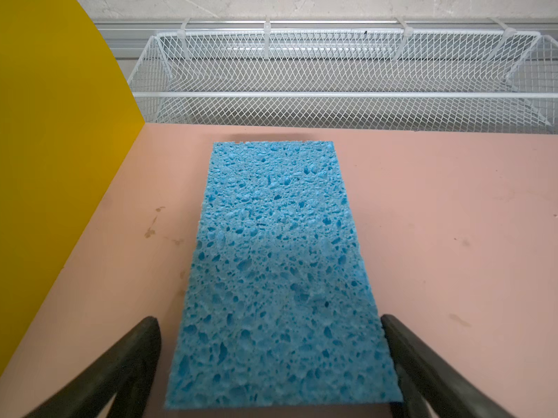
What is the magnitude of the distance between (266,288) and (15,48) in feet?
0.44

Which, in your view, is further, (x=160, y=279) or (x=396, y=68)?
(x=396, y=68)

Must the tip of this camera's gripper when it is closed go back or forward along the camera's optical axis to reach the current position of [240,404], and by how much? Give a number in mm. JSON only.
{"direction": "back", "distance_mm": 21}

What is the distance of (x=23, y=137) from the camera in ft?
0.30

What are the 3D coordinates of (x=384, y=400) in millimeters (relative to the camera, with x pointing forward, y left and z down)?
(78, -33, 56)

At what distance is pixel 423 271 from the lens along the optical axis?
121mm

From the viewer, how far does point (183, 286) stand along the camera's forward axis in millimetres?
111

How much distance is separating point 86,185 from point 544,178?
11.06 inches

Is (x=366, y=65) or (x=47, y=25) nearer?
(x=47, y=25)

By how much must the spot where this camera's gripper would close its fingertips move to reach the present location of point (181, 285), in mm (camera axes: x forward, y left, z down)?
(15, 41, -13)

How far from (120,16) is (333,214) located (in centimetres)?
33.3

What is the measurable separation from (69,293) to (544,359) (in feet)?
0.68

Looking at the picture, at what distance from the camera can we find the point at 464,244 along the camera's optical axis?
0.13m

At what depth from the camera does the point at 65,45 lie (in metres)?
0.11

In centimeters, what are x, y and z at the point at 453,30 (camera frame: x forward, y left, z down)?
(25.8, -19.1, -18.3)

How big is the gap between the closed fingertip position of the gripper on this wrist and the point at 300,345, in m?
0.02

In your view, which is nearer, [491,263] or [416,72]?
[491,263]

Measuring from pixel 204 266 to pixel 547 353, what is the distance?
0.15 metres

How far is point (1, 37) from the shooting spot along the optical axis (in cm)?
8.1

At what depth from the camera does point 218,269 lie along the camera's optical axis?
0.10 metres

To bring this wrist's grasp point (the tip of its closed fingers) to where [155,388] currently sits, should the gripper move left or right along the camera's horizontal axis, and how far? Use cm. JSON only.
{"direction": "left", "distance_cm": 4.2}

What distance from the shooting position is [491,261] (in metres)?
0.13

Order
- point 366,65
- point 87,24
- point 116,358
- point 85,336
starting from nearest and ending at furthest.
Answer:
point 116,358
point 85,336
point 87,24
point 366,65

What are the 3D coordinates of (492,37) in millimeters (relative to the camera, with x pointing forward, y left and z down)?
(261, -234, -177)

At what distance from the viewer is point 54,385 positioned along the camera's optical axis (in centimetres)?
8.8

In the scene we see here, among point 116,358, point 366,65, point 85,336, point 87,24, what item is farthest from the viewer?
point 366,65
